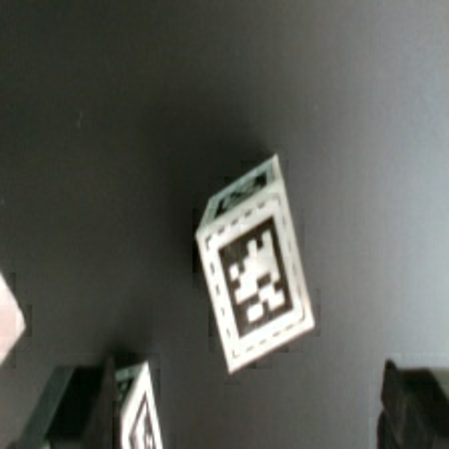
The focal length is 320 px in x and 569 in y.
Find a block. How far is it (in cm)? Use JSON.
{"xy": [245, 235], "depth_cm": 10.4}
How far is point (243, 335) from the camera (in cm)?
10.9
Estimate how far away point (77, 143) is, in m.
0.14
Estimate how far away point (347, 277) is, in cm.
13.3
